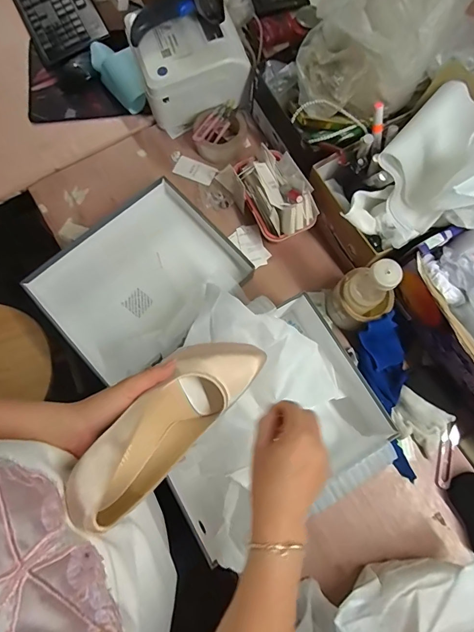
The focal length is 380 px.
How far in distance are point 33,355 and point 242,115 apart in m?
0.61

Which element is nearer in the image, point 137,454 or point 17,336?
point 137,454

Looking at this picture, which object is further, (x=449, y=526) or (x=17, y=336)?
(x=17, y=336)

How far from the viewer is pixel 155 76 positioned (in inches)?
24.50

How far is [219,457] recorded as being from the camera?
0.57 m

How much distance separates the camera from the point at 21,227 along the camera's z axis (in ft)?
4.64

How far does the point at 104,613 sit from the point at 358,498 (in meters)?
0.45

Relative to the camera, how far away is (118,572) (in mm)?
344

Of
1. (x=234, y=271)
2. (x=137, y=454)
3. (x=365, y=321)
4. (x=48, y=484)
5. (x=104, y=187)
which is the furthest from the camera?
(x=104, y=187)

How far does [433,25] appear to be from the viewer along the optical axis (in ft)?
1.63

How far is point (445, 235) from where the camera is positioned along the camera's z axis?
532 mm

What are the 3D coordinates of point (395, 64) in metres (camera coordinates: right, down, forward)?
(0.231, -0.369, 0.527)

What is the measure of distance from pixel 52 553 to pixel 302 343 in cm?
38.0

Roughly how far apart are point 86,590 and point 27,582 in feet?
0.14

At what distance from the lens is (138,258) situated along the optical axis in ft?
2.21

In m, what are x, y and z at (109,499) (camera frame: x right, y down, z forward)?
(-0.119, 0.170, 0.366)

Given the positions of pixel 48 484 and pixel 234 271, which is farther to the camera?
pixel 234 271

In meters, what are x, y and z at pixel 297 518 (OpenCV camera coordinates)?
(0.055, 0.180, 0.349)

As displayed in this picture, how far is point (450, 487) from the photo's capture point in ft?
1.99

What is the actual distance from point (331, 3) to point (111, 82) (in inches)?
16.68

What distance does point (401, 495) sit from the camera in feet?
1.96

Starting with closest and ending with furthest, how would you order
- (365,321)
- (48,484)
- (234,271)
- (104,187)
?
1. (48,484)
2. (365,321)
3. (234,271)
4. (104,187)

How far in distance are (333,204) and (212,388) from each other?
0.38 m
